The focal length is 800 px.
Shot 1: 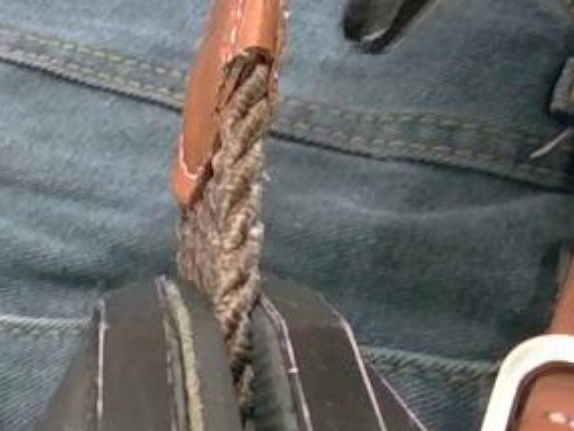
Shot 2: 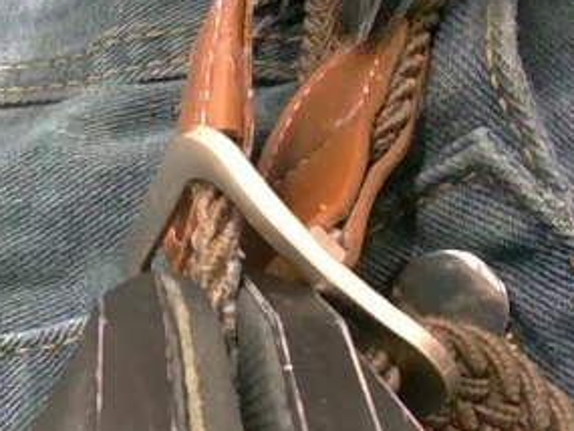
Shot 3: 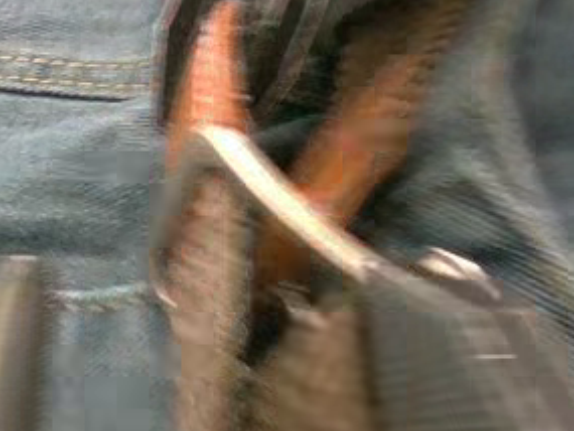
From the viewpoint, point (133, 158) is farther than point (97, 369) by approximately 1 inch.
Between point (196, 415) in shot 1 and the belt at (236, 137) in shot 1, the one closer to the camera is point (196, 415) in shot 1.
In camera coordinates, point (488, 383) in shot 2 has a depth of 3 inches.
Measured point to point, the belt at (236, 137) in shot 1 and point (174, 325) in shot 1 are 1 inch apart.
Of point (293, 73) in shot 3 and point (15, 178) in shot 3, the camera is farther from point (15, 178) in shot 3.
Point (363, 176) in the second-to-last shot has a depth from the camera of 4 inches.
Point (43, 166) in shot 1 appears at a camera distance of 7 inches.
